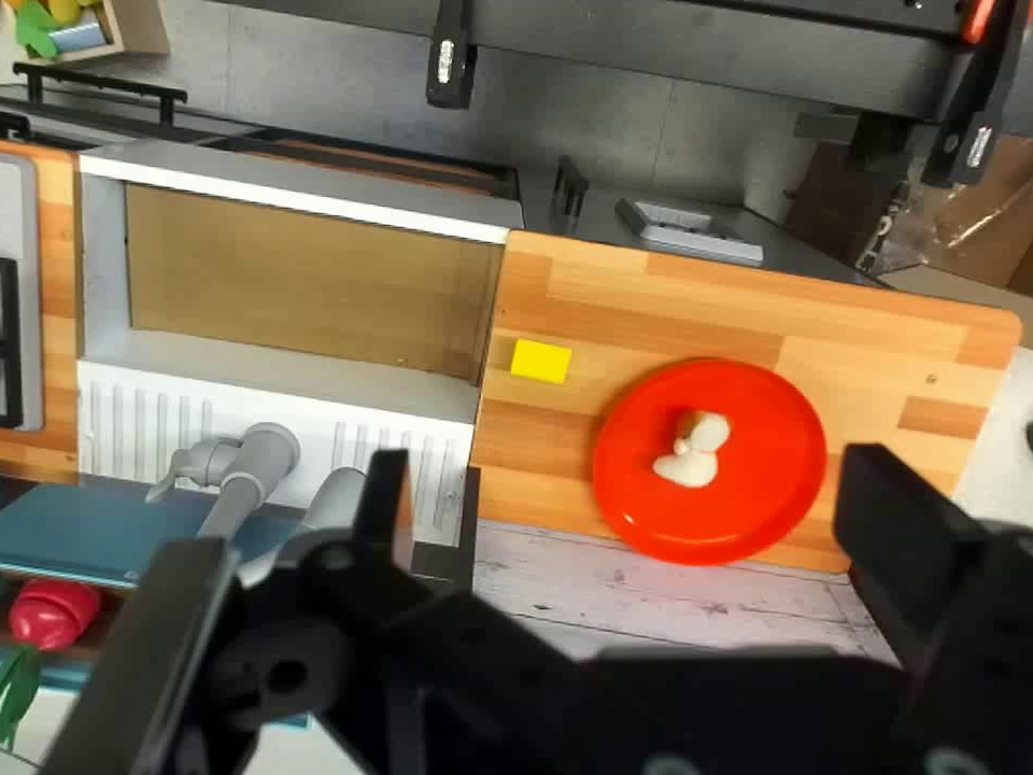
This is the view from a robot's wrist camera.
[request] If the robot shifts sideways to the camera's left, does it go toward or away from the glossy red-orange plate near column 706, row 525?
A) toward
B) away from
[reply] B
[request] The glossy red-orange plate near column 706, row 525 would vanish from the frame earliest under a pan in which direction, right or left?
A) left
B) right
[reply] A
